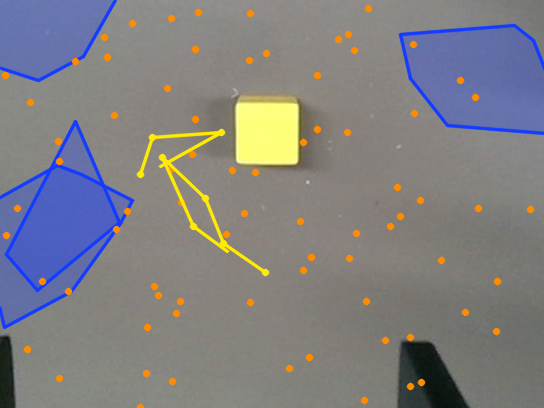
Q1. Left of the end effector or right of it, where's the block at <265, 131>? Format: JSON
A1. {"estimate": "right"}

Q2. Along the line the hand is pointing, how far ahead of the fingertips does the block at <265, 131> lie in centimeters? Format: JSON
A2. {"estimate_cm": 36.0}

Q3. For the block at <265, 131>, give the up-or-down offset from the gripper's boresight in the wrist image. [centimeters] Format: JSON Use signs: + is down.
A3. {"down_cm": -0.8}

